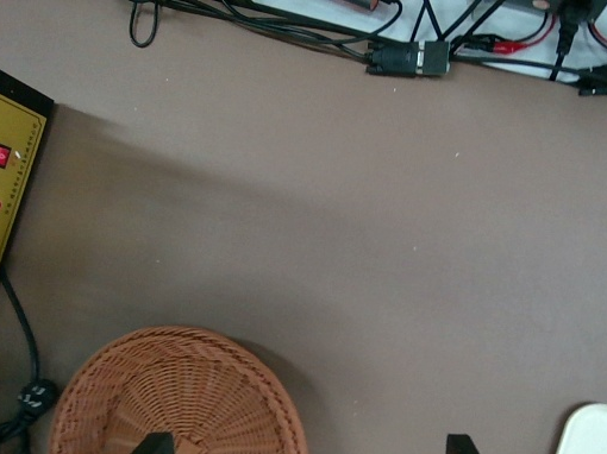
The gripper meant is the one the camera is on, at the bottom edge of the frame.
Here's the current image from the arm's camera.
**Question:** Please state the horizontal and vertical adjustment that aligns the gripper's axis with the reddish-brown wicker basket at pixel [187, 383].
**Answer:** Move the gripper 17 cm to the left and 11 cm down.

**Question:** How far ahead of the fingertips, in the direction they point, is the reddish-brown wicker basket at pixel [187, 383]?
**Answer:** Looks like 35 cm.

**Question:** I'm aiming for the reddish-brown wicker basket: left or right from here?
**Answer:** I'm going with left.

